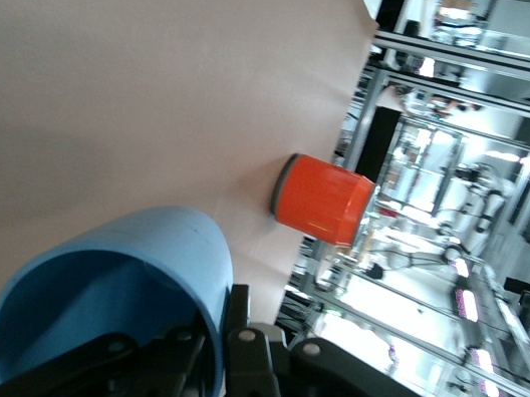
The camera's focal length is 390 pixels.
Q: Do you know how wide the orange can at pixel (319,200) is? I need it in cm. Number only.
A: 20.0
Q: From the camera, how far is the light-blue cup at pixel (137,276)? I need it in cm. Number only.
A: 21.4
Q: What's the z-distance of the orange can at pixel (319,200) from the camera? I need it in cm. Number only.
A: 85.2
